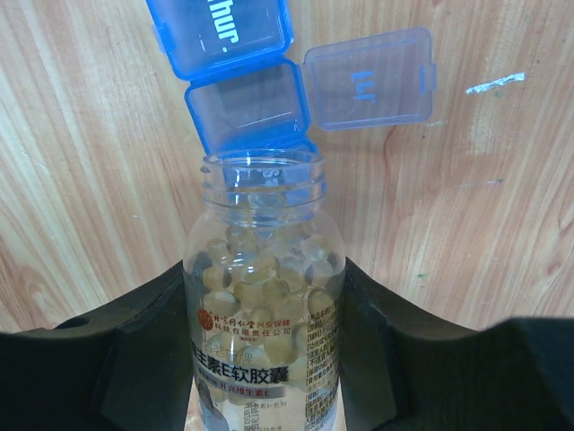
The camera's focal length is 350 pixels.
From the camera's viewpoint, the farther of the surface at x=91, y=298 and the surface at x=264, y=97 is the surface at x=91, y=298.
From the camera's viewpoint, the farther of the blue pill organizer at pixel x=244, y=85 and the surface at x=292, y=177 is the blue pill organizer at pixel x=244, y=85.
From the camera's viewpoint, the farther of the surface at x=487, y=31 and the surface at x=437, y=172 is the surface at x=437, y=172.
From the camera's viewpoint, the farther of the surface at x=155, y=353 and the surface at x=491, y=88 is the surface at x=491, y=88.
